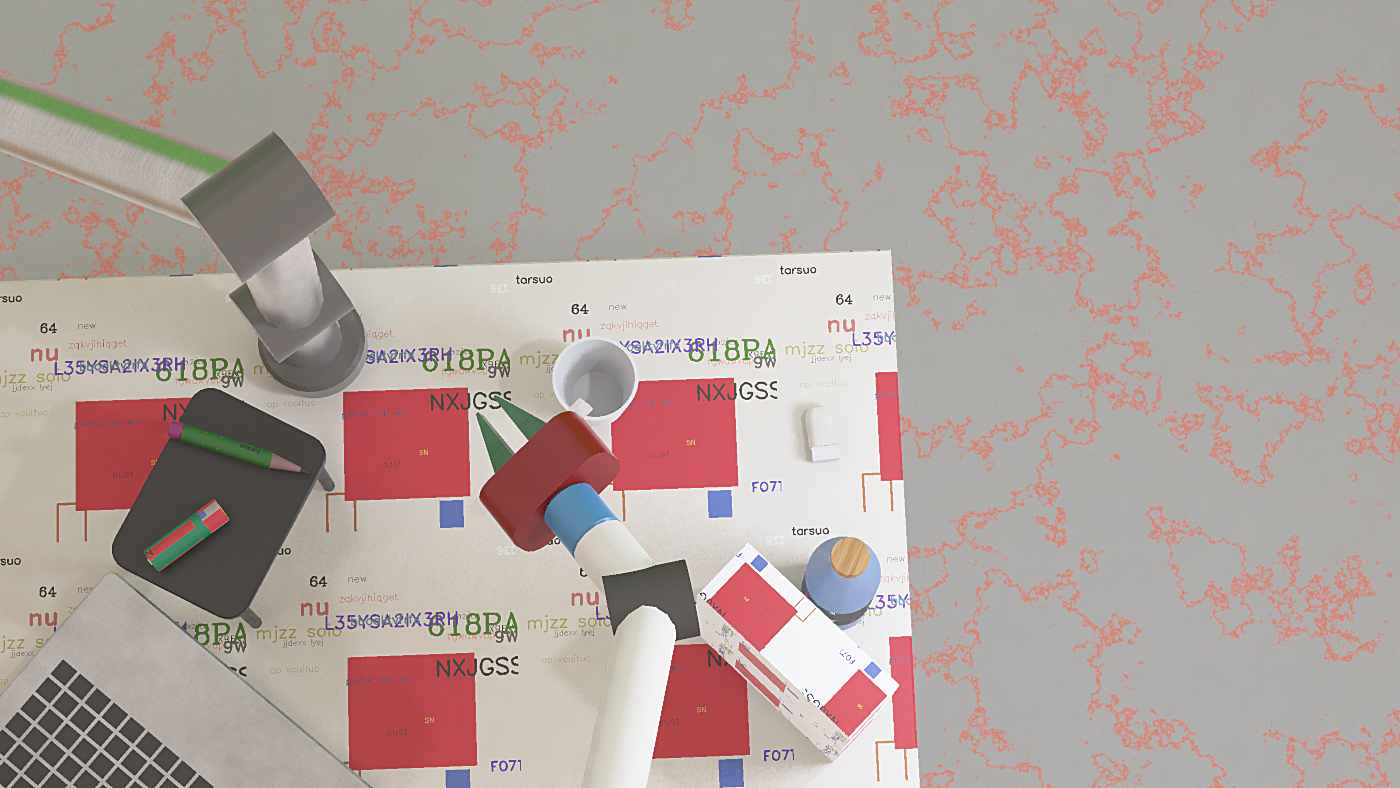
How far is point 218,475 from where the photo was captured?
8.109 ft

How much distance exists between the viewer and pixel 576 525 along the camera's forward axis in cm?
225.5

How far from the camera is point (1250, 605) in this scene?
10.829ft

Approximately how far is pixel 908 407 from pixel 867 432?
0.724m

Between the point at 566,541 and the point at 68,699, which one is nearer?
the point at 566,541

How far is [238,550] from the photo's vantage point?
8.070 ft

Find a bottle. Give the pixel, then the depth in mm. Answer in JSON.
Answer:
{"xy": [842, 580], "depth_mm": 2397}

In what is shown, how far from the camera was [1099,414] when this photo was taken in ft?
10.961

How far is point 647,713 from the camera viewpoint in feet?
7.027

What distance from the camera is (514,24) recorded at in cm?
342.3

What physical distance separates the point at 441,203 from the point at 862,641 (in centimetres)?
99.4

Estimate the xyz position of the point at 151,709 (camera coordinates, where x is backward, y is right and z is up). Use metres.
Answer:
(-2.556, -0.459, -0.264)

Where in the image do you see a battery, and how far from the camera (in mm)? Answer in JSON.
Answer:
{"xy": [186, 535], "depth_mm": 2441}

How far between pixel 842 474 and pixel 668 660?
46.6 cm

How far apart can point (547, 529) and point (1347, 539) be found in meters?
1.305

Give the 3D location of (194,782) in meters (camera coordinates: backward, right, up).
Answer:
(-2.543, -0.421, -0.323)

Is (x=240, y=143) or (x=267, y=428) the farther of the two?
(x=240, y=143)

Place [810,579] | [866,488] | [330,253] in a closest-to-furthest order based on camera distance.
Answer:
[810,579]
[866,488]
[330,253]

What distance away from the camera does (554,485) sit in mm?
2272
